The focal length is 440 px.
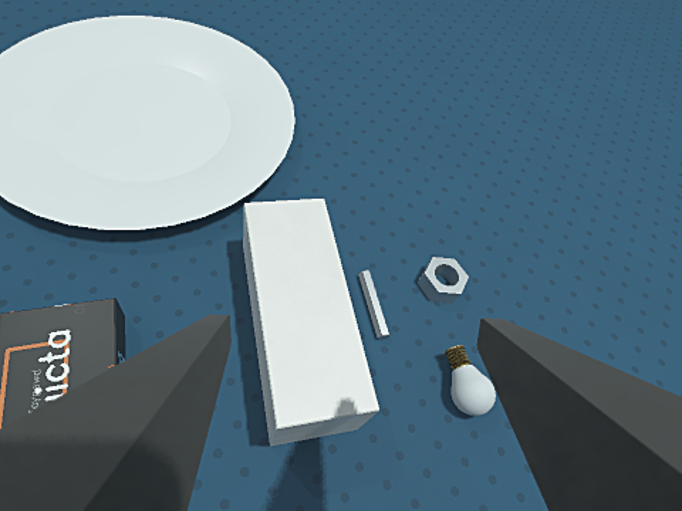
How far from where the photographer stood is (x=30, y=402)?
187mm

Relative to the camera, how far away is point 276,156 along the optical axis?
0.306 meters

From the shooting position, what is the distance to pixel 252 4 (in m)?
0.429

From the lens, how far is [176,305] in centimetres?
24.9

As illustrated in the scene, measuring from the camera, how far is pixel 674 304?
32.6cm

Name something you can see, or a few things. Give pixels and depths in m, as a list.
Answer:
- bulb (469, 383): 0.238 m
- block (304, 324): 0.211 m
- nut (449, 274): 0.293 m
- plate (127, 122): 0.311 m

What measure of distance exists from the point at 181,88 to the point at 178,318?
0.644 feet

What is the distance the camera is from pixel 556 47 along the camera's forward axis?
1.626 feet

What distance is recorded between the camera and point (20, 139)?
0.908ft

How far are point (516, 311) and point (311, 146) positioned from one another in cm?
18.9

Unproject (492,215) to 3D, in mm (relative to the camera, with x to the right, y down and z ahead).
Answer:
(114, -31, 339)

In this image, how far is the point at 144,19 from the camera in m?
0.360

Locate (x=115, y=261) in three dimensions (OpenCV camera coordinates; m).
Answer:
(-0.135, 0.004, 0.256)

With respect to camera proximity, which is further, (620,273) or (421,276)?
(620,273)

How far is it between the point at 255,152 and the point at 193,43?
13.3 cm

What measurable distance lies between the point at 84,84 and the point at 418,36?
0.319 metres

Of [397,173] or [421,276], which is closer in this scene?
[421,276]
